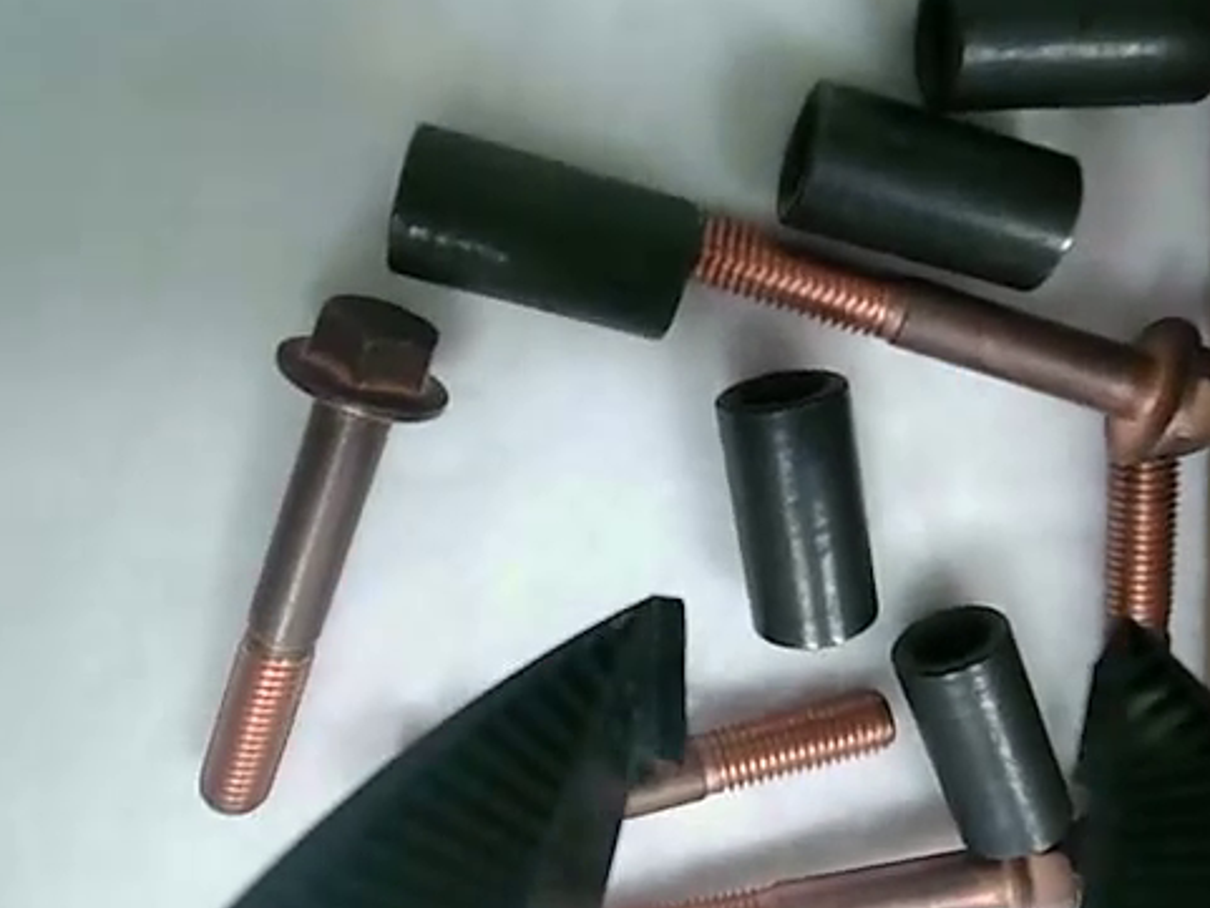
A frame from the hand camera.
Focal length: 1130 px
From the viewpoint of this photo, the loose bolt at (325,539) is 14.3 centimeters away.
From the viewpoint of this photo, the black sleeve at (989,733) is 16.1 centimeters away.
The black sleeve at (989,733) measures 1.7 centimeters across.
